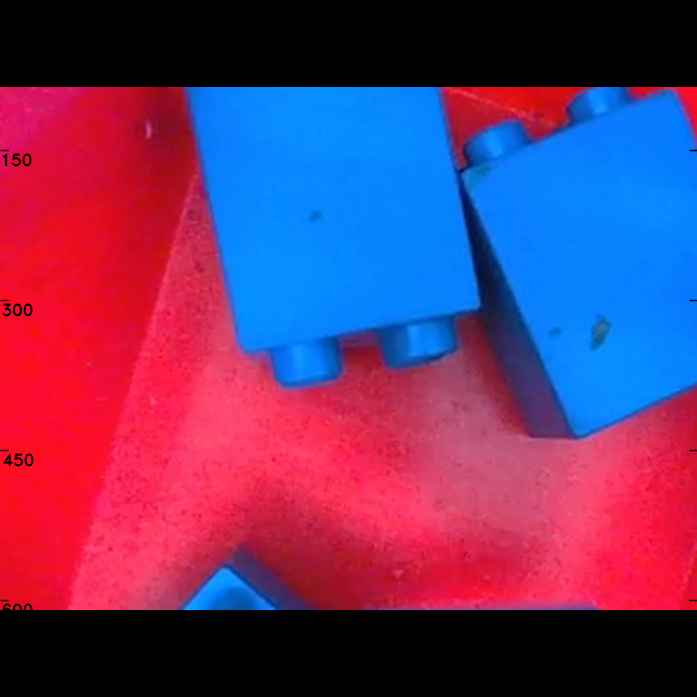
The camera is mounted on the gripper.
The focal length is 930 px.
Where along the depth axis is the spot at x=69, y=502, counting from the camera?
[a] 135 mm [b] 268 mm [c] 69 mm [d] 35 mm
[a]

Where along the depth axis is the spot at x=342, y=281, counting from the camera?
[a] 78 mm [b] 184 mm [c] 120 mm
[c]

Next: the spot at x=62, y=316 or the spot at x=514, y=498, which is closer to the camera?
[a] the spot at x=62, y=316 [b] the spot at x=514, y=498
[a]

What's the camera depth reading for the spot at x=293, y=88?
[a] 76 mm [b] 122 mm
[b]

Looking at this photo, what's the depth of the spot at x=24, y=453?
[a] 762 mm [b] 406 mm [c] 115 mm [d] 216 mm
[c]

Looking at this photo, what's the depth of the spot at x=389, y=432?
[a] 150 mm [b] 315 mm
[a]

